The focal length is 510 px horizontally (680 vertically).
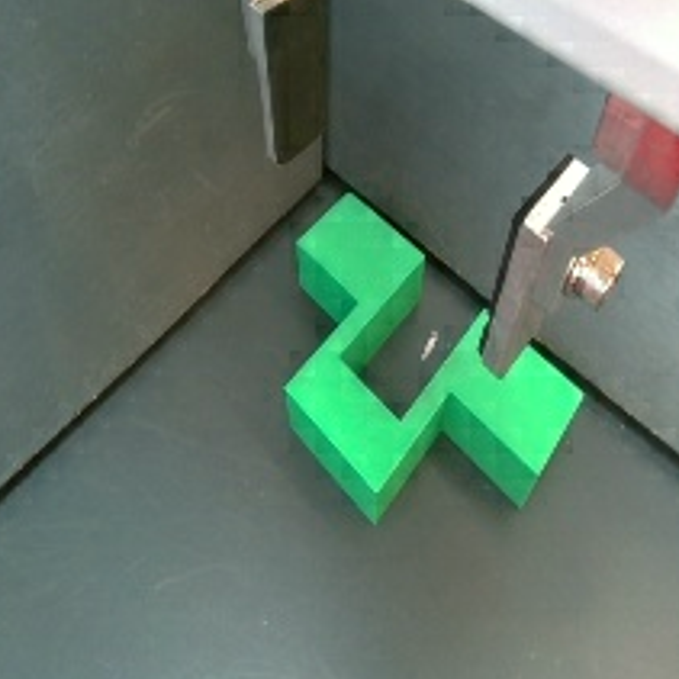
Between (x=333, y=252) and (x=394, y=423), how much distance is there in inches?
3.45

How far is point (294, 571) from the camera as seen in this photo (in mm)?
240

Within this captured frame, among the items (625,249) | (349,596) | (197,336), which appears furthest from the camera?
(197,336)

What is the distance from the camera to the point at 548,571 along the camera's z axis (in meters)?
0.24

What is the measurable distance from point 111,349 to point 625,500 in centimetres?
27.8

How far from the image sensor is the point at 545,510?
9.85 inches

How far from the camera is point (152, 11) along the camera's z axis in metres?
0.28

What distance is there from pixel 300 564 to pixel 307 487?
0.03 m

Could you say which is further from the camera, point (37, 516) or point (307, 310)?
point (307, 310)

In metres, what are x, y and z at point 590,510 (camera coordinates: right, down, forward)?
(0.127, 0.065, 0.250)

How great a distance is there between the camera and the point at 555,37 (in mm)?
69

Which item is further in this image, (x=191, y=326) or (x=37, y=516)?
(x=191, y=326)

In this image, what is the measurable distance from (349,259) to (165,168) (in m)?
0.11

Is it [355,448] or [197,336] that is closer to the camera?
[355,448]

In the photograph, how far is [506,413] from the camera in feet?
0.79

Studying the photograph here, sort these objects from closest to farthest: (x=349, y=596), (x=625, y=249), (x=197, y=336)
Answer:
1. (x=349, y=596)
2. (x=625, y=249)
3. (x=197, y=336)

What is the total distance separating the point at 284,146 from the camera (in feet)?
0.56

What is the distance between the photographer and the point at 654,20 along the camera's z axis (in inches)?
2.39

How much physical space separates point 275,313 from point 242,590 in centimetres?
12.2

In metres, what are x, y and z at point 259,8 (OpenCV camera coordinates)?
(-0.023, -0.071, 0.144)

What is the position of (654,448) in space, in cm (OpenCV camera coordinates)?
(16.9, 4.4, 26.4)

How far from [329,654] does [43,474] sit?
16.2 cm

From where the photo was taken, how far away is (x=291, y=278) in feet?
1.05
